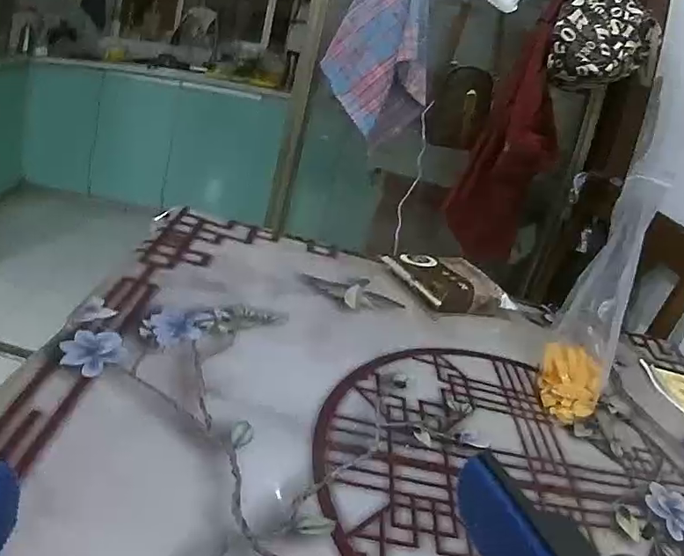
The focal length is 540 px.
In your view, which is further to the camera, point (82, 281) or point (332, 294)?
point (82, 281)

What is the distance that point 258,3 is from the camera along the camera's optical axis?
2810 millimetres

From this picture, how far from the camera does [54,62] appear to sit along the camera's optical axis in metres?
2.309

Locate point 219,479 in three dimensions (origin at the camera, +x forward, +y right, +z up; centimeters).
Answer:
(33.6, -7.9, -13.5)

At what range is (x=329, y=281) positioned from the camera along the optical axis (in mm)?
676

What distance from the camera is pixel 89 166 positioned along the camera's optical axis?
8.399 feet

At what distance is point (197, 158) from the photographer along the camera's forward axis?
258.2cm

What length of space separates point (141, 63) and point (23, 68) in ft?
2.078

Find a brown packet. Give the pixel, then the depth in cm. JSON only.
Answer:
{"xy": [447, 282], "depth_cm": 69.5}

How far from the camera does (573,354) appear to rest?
57.1cm

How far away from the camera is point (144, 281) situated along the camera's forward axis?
547 mm

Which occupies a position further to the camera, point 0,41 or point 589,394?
point 0,41

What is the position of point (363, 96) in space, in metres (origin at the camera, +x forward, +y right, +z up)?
(1.061, 0.053, 0.368)

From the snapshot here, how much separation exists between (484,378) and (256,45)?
281.8 centimetres

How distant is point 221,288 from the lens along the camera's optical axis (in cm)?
58.3

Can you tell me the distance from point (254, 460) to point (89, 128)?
2.591 meters

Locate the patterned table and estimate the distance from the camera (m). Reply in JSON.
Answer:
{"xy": [156, 458], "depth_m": 0.336}

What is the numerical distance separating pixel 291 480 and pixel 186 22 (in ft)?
9.642

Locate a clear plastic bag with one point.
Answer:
(587,335)

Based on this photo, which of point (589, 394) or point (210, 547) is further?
point (589, 394)
